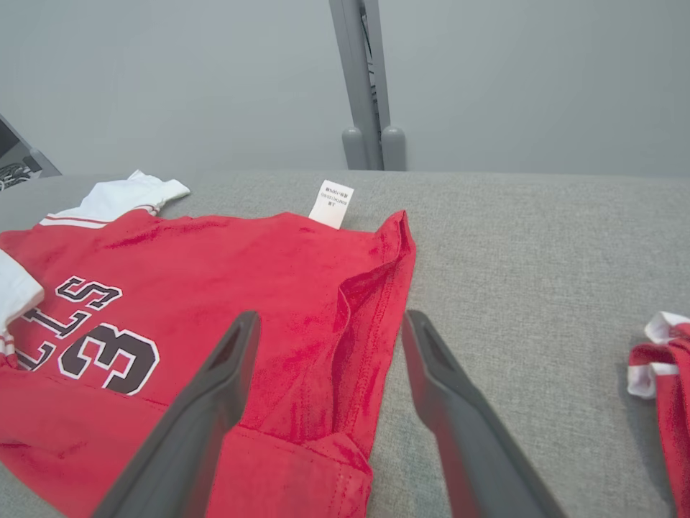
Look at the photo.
What's the camera's distance to the garment at column 188, row 273?
A: 6.0 cm
B: 12.5 cm
C: 25.8 cm
D: 2.9 cm

C

depth of pixel column 532, row 24 relative to pixel column 376, row 447, how much more
A: 28.9 cm
B: 61.7 cm

A

Estimate the true distance between pixel column 532, row 24 and the garment at column 188, row 273.
A: 107.9 cm
B: 49.5 cm
C: 159.3 cm
D: 73.1 cm

B

how far away is pixel column 566, row 420 from the camera in this shot
A: 9.8 cm
B: 16.3 cm
C: 45.6 cm
D: 27.3 cm

B

depth check: pixel column 44, row 61 vs pixel column 453, row 320, which is farther
A: pixel column 453, row 320
B: pixel column 44, row 61

B

Find the depth of pixel column 530, row 372.
A: 9.1 cm
B: 18.1 cm

B

For this image, determine the depth of pixel column 126, row 170.
A: 472.4 cm
B: 158.4 cm
C: 273.6 cm
D: 91.7 cm

D

